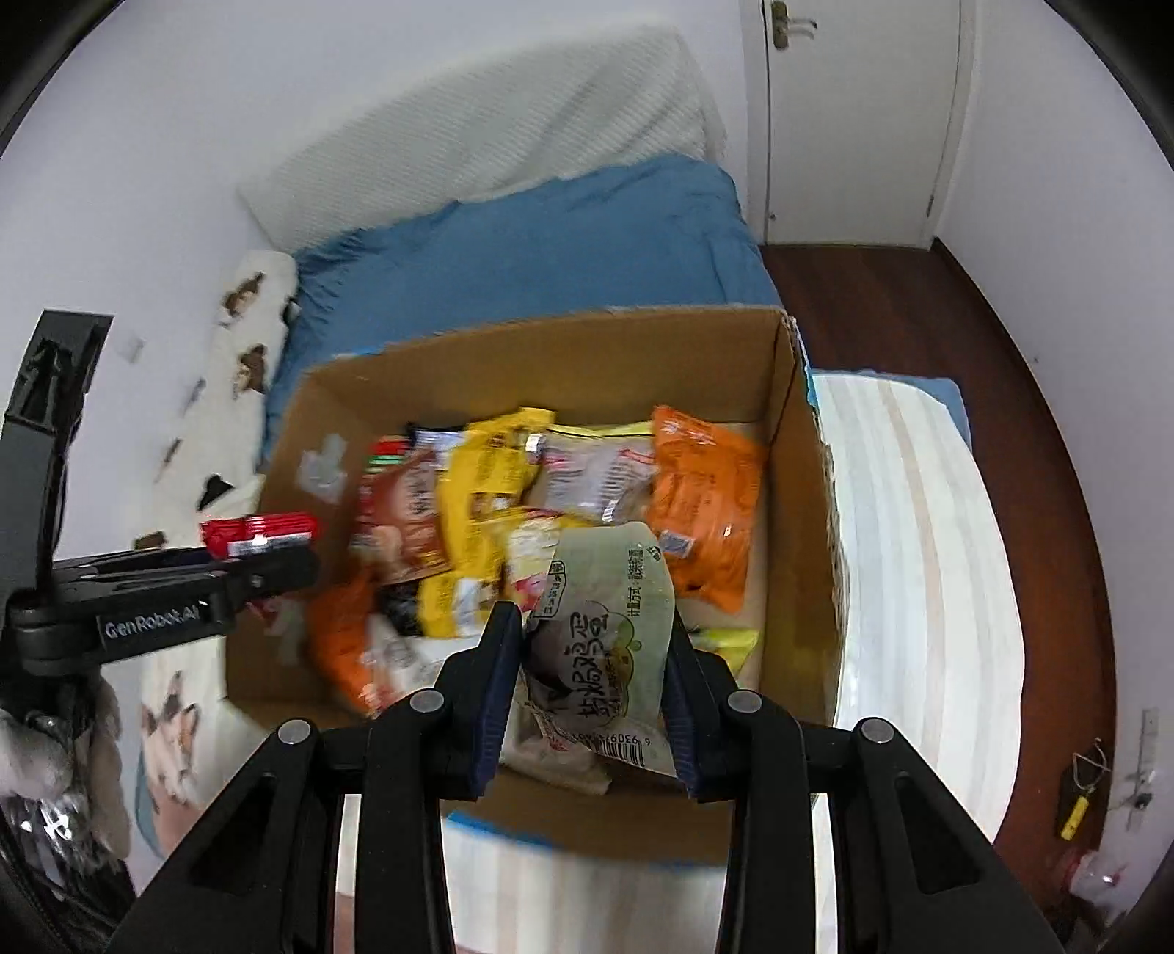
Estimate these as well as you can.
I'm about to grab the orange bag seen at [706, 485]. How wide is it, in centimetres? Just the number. 5.8
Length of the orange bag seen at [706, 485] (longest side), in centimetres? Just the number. 10.3
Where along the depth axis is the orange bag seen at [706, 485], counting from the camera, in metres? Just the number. 0.240
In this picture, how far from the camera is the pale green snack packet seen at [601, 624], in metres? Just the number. 0.105
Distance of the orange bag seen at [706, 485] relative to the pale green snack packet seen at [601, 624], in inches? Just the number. 6.0
